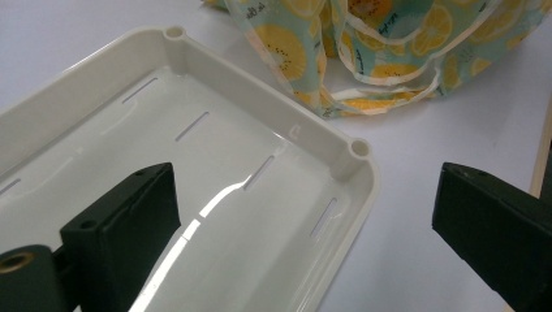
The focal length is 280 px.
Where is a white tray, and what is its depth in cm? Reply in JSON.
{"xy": [152, 104], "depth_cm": 22.0}
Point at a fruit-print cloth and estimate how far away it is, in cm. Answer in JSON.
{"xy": [413, 46], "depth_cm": 24.8}
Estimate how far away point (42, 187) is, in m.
0.179
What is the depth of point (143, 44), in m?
0.215
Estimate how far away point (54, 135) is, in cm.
19.3
